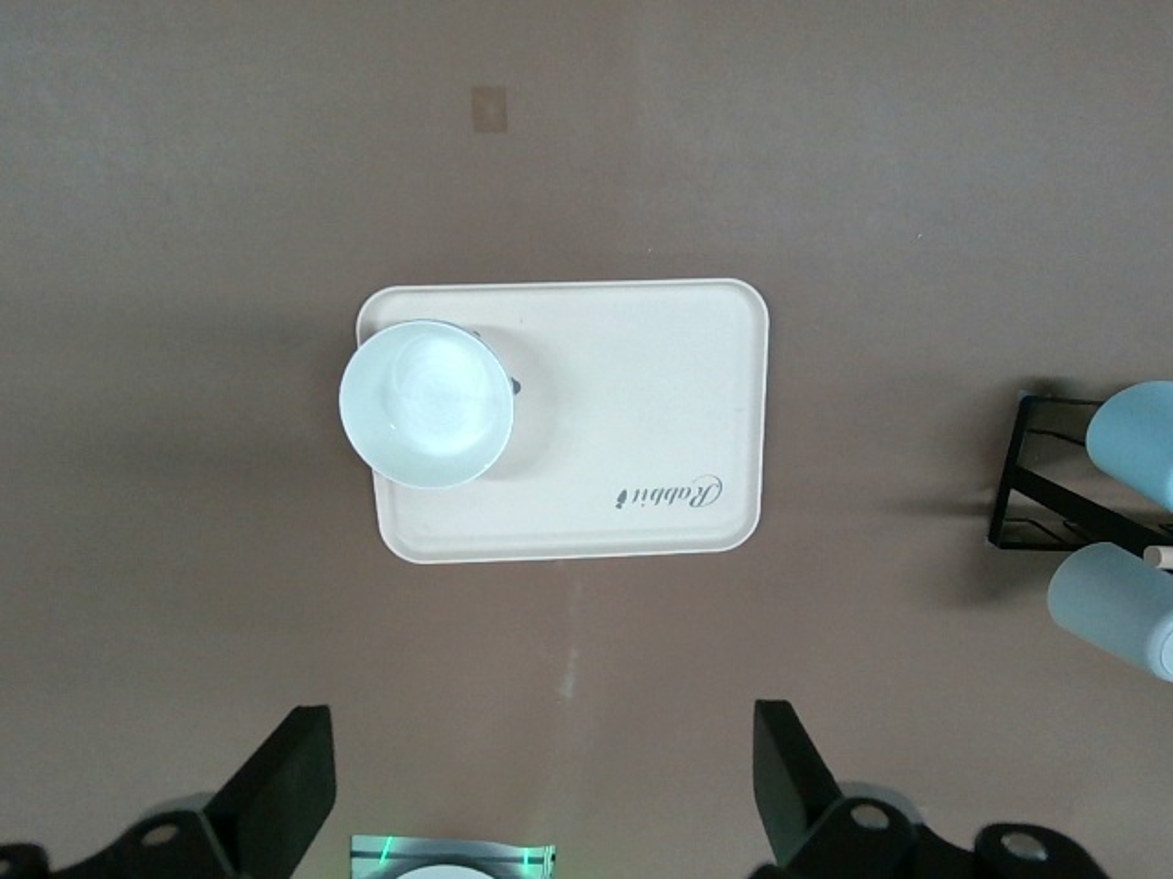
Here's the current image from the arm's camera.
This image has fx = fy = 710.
Q1. In the real world, how wide is the white bowl at pixel x=426, y=398?
A1. 11.8 centimetres.

